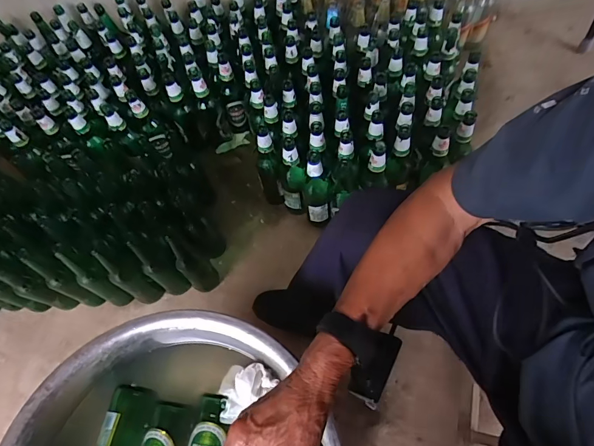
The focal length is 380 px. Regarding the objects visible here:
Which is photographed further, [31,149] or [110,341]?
[31,149]

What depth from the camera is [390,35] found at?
40.61 inches

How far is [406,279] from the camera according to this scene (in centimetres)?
36.9

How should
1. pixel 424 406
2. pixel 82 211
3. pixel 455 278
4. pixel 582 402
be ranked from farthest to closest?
1. pixel 82 211
2. pixel 424 406
3. pixel 455 278
4. pixel 582 402

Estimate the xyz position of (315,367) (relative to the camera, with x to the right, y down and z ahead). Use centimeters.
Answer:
(1.6, 12.9, 33.5)

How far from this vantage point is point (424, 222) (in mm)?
371

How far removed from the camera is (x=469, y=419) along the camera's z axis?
0.74 m

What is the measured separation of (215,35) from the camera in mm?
1088

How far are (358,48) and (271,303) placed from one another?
29.39 inches

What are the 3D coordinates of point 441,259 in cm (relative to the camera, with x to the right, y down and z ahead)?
(14.9, 3.8, 38.9)

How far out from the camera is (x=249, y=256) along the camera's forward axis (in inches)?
37.69

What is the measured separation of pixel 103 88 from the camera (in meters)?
1.03

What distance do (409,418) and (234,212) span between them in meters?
0.66

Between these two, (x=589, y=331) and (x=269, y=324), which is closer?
(x=589, y=331)

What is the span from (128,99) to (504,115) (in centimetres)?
113.6

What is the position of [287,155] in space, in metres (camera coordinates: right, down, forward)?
(-0.021, -0.152, 0.853)

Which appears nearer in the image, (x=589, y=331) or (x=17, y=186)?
(x=589, y=331)

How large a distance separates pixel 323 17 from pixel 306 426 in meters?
1.29

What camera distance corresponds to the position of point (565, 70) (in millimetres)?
1276

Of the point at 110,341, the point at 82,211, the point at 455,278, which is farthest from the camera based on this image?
the point at 82,211

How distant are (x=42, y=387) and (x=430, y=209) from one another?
57.2 cm

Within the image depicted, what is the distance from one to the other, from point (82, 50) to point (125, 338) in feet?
3.26

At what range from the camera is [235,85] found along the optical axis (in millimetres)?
1065
